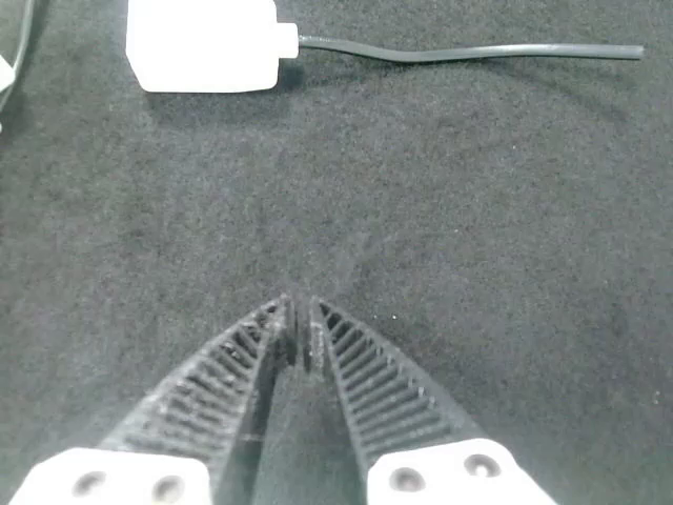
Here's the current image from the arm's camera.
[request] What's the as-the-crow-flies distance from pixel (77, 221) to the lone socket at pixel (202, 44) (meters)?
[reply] 0.070 m
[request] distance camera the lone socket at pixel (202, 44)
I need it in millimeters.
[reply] 152 mm
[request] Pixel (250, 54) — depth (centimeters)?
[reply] 15.5 cm
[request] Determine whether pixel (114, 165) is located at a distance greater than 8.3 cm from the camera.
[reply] yes
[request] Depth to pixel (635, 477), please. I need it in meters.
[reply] 0.151 m
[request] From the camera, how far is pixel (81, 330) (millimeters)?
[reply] 148 mm
